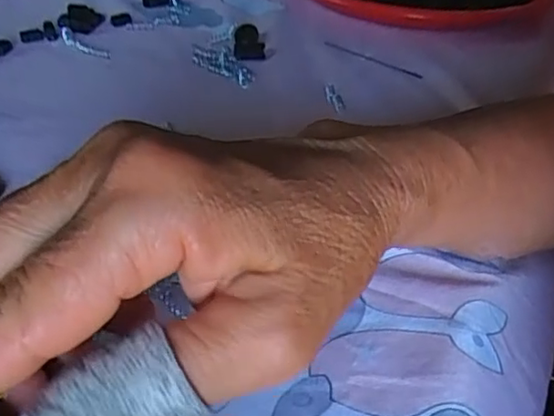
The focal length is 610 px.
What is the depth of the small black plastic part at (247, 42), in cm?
45.3
